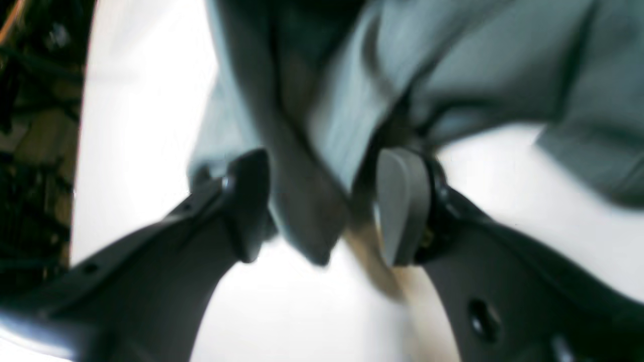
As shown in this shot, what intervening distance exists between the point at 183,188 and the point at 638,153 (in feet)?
1.049

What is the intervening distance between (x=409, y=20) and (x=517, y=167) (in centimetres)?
10.7

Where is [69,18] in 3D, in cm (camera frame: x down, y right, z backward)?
(-37.5, -58.5, -60.6)

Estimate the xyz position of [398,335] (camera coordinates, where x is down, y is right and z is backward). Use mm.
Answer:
(81, 38, -145)

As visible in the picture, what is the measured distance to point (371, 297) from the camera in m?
0.157

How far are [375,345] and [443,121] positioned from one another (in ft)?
0.428

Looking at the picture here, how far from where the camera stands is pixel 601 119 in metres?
0.115

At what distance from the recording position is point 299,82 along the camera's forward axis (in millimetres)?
197

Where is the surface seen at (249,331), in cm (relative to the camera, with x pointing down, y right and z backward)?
(10.9, -5.7, -20.0)

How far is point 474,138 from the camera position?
0.471 feet

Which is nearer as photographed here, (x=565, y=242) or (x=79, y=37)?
(x=565, y=242)

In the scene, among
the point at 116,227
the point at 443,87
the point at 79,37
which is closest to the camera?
the point at 443,87

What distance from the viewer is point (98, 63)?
49.7 centimetres

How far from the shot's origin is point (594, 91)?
0.384ft

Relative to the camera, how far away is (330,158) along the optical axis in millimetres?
178

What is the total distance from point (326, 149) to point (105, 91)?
473 millimetres

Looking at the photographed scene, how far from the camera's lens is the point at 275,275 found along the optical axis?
19.7 cm

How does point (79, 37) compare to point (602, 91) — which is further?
point (79, 37)

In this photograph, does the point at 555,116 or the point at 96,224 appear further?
the point at 96,224

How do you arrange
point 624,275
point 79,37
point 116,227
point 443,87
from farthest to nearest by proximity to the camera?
point 79,37 > point 116,227 > point 443,87 > point 624,275

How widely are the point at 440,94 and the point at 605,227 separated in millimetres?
93

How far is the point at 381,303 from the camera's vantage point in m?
0.153

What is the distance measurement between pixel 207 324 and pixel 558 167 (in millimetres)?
259
